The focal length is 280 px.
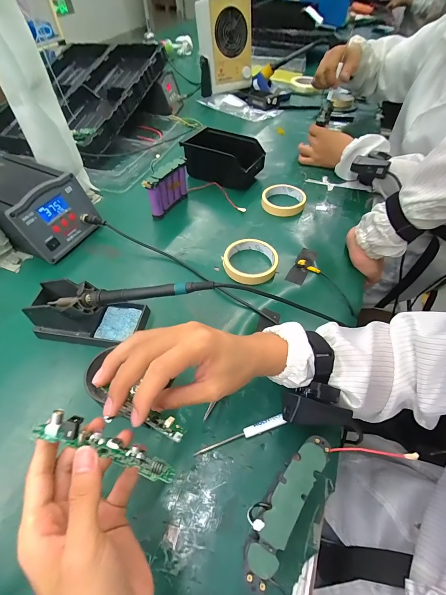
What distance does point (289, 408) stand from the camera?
296mm

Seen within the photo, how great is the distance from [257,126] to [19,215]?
0.732 meters

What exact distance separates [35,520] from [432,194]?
515mm

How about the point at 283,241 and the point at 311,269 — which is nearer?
the point at 311,269

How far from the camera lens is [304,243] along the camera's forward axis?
0.519 meters

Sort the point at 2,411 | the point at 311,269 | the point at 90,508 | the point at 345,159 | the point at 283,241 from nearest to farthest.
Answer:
1. the point at 90,508
2. the point at 2,411
3. the point at 311,269
4. the point at 283,241
5. the point at 345,159

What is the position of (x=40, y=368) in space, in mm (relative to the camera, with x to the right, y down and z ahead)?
(-248, 97, 386)

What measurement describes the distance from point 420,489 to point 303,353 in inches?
11.88

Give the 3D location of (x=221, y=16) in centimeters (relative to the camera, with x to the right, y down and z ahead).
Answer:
(-0.5, -82.2, 83.3)

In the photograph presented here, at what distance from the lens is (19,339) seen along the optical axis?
16.23 inches

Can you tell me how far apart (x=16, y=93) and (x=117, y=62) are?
0.628m

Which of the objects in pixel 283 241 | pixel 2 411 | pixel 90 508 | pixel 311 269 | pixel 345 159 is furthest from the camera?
pixel 345 159

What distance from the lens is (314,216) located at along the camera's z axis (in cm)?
57.8

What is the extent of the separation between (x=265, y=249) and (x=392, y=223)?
193mm

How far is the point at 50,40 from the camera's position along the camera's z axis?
188.2 centimetres

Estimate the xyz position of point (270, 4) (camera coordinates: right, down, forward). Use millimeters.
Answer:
(317, -1941, 1883)

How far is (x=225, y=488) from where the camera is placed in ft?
0.993

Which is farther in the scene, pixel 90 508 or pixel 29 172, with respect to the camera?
pixel 29 172

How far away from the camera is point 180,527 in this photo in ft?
0.934

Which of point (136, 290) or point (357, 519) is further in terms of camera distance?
point (357, 519)

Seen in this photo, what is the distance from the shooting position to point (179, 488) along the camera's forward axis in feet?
0.995

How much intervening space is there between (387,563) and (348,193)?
24.61 inches
